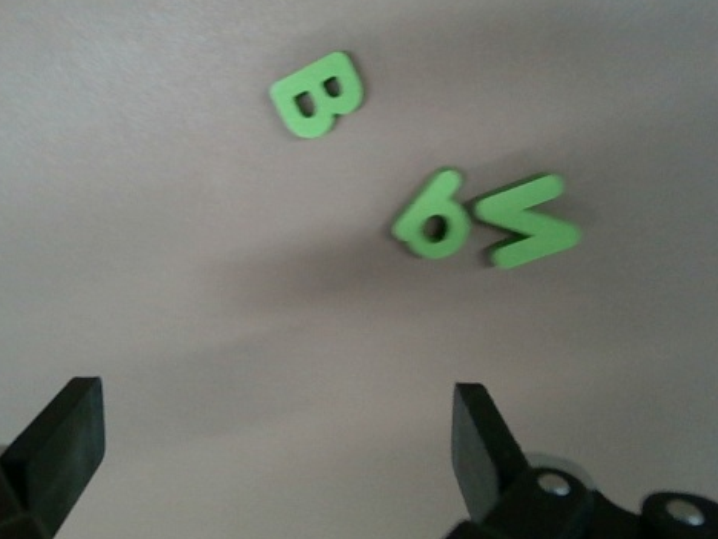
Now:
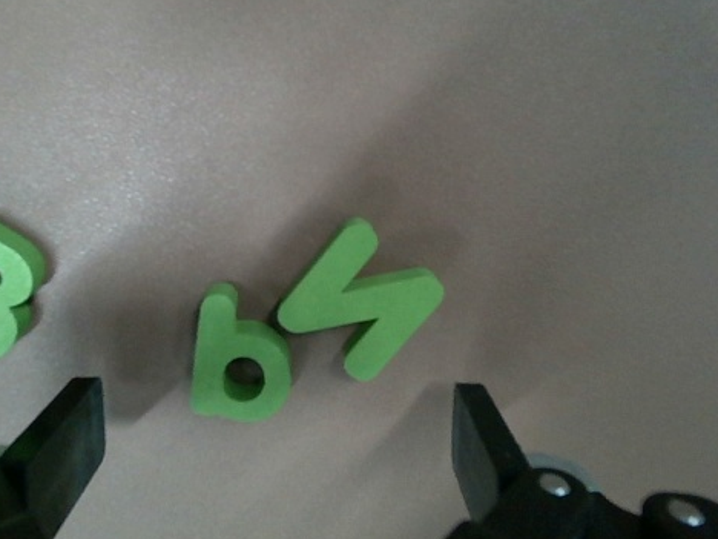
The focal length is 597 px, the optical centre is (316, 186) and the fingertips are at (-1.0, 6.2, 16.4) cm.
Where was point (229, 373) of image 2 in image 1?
[427, 222]
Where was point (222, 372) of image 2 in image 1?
[425, 218]
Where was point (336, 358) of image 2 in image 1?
[486, 249]
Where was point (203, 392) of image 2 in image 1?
[407, 222]
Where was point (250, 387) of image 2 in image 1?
[433, 237]
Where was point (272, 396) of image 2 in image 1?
[443, 248]
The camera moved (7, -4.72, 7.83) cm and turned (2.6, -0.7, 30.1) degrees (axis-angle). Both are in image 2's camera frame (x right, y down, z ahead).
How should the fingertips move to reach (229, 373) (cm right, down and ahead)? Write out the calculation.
In image 1: (427, 222)
Lens distortion: small
With the camera's turn undone = (427, 222) rotated by (-2.6, 0.7, -30.1) degrees = (444, 185)
Disparity in x = 444 − 229 = 215 px
Pixels from centre = 444 − 316 = 128 px
Depth = (focal length × move right − pixels from centre × move ahead) ÷ disparity = (597 × 7 − 128 × 7.83) ÷ 215 = (4179 − 1002.24) ÷ 215 = 3176.76 ÷ 215 = 14.8 cm
Right of the camera = (x − centre x) × depth ÷ focal length = (229 − 316) × 14.8 ÷ 597 = -2.2 cm
Down from the camera = (y − centre y) × depth ÷ focal length = (373 − 186) × 14.8 ÷ 597 = 4.6 cm
Offset = (right, down, depth) − fingertips = (-2.2, 4.6, 14.8) − (-1.0, 6.2, 16.4) = (-1.2, -1.6, -1.6) cm
Would closing now pinch that exact spot? maybe
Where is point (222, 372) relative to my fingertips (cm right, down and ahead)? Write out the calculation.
In image 1: (425, 218)
Lens distortion: small
With the camera's turn undone = (425, 218) rotated by (-2.6, 0.7, -30.1) degrees = (441, 183)
Disparity in x = 441 − 222 = 219 px
Pixels from centre = 441 − 316 = 125 px
Depth = (focal length × move right − pixels from centre × move ahead) ÷ disparity = (597 × 7 − 125 × 7.83) ÷ 219 = (4179 − 978.75) ÷ 219 = 3200.25 ÷ 219 = 14.6 cm
Right of the camera = (x − centre x) × depth ÷ focal length = (222 − 316) × 14.6 ÷ 597 = -2.3 cm
Down from the camera = (y − centre y) × depth ÷ focal length = (372 − 186) × 14.6 ÷ 597 = 4.5 cm
Offset = (right, down, depth) − fingertips = (-2.3, 4.5, 14.6) − (-1.0, 6.2, 16.4) = (-1.3, -1.7, -1.8) cm
Would closing now pinch that exact spot? no
